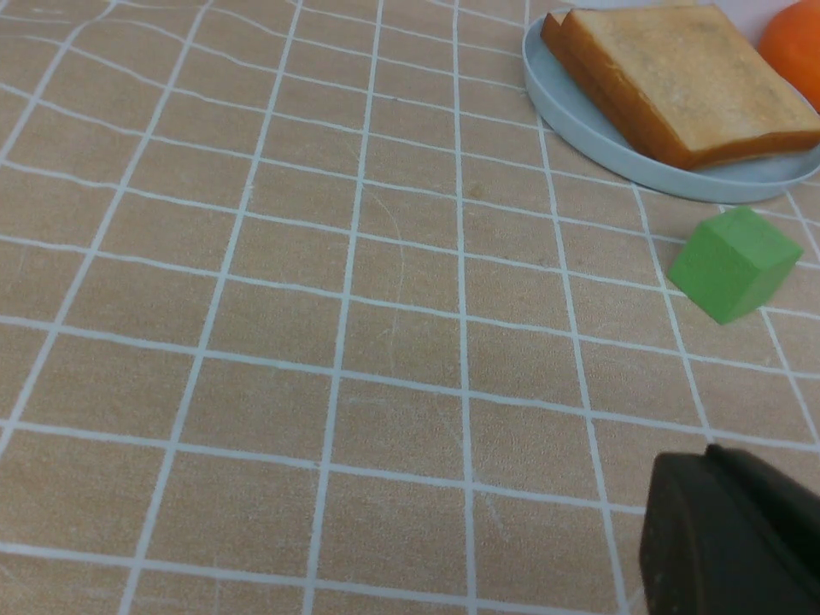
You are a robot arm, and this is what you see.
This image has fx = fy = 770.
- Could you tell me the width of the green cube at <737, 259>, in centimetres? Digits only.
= 4.7
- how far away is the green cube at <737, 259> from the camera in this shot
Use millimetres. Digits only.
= 318
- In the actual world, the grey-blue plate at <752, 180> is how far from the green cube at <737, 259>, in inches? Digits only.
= 4.5
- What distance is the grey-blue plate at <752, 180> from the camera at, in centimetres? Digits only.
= 41.1
